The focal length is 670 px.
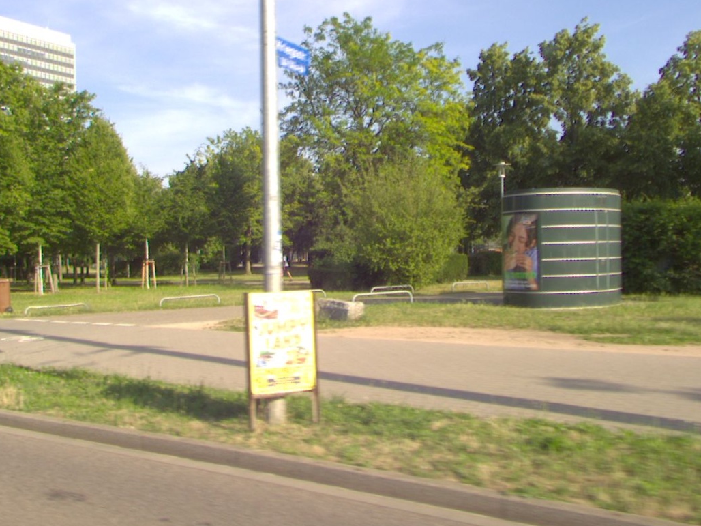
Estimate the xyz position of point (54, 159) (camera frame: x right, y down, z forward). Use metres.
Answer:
(-13.52, -4.54, 29.60)

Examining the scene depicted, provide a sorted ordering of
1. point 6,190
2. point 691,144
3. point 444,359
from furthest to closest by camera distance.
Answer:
point 691,144 > point 6,190 > point 444,359

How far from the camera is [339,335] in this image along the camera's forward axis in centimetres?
1187

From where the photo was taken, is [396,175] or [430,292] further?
[396,175]

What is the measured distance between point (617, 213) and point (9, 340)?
45.4 feet

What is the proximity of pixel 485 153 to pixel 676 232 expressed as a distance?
26656mm

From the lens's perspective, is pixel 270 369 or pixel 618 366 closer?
pixel 270 369

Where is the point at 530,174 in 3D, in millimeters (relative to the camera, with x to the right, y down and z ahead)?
(10871, -5195, 41854)

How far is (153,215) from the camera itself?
3539cm

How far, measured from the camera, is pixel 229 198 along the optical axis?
36598mm

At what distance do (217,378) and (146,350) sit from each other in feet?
9.01

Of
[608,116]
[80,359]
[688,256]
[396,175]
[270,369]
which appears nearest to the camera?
[270,369]

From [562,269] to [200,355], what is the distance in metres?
9.33

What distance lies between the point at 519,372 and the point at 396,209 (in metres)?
17.1

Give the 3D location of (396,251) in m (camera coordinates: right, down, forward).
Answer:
(1.68, -0.43, 25.30)

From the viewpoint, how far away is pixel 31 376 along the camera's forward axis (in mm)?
8379

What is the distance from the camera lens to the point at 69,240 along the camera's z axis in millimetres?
29495

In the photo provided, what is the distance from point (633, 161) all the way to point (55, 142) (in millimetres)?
29958

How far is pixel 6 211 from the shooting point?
23309 millimetres

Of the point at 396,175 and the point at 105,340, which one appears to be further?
the point at 396,175

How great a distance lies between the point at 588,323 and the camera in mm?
12601

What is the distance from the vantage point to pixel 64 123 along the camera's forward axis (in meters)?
29.6

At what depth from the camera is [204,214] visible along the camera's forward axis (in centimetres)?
3424
